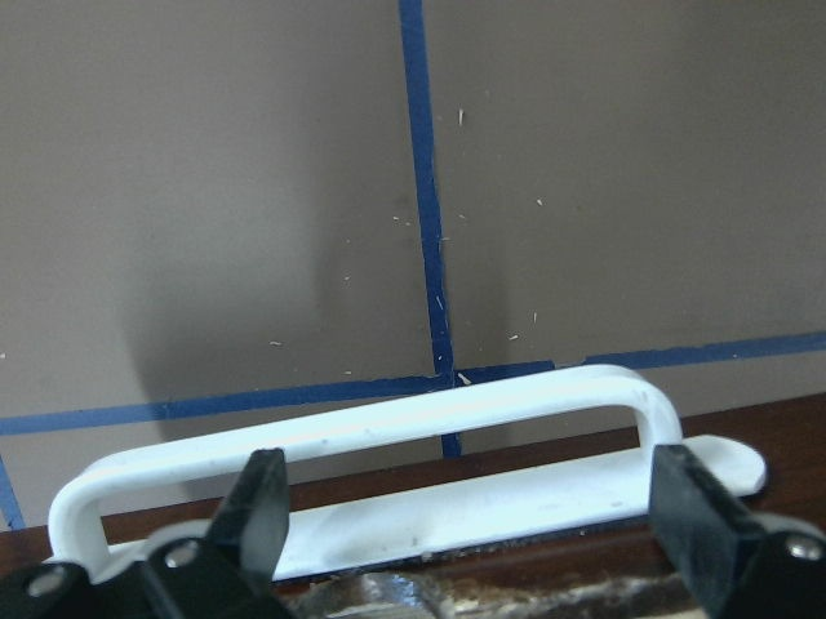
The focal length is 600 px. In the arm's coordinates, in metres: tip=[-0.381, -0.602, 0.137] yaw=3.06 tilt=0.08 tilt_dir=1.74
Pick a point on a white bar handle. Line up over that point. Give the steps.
White bar handle: pixel (555, 392)
Going straight down, the gripper lands at: (447, 307)
Offset right in the image ~ 0.025 m
Offset up in the image ~ 0.014 m (measured in the arm's xy plane; from this camera angle, the point appears below the landing spot)
Image right, in the arm's axes = (cos(yaw), sin(yaw)) = (cos(3.06), sin(3.06)) = (-0.997, 0.082)
Image up, in the arm's axes = (-sin(yaw), cos(yaw)) = (-0.082, -0.997)
Move = offset right * image right + offset up * image up = 0.025 * (-0.997, 0.082) + 0.014 * (-0.082, -0.997) = (-0.026, -0.012) m
Goal = tip + move = (-0.381, -0.602) + (-0.026, -0.012) = (-0.407, -0.614) m
Distance to move = sqrt((-0.026)**2 + (-0.012)**2) = 0.029 m
Lined up to begin with (within 0.02 m)? 0.029 >= 0.02, so no
